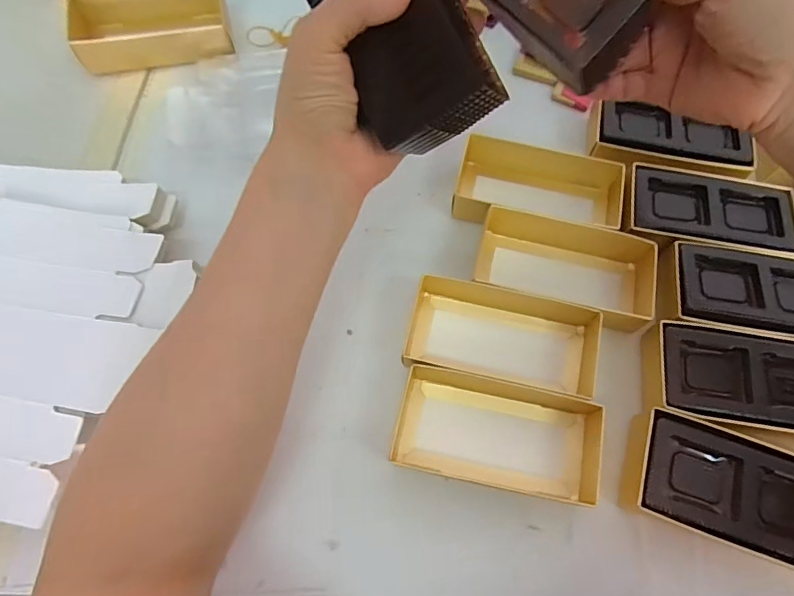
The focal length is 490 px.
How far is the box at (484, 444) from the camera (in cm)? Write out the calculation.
Endpoints: (399, 411), (601, 456)
Physical span ≈ 12.4 cm
Span in pixels = sqrt((601 - 399)^2 + (456 - 411)^2) = 207 px
Distance from the camera = focal length * physical span / span in pixels = 490 * 12.4 / 207 = 29.4 cm
